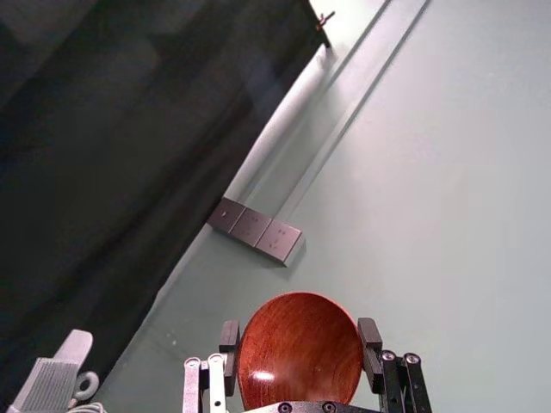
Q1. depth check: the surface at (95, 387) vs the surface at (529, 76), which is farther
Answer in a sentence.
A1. The more distant is the surface at (529, 76).

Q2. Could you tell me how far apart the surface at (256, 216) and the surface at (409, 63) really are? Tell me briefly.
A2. Straight line: 64.1 centimeters.

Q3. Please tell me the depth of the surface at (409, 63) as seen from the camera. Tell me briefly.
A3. Depth: 98.7 centimeters.

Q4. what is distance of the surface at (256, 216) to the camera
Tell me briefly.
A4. Depth: 84.5 centimeters.

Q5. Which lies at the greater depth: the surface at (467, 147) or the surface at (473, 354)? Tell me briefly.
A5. Looks like the surface at (467, 147).

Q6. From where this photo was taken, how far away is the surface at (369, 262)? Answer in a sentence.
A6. It's roughly 74.5 centimeters from the lens.

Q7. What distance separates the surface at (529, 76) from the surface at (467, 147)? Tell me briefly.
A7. Close to 26.1 centimeters.

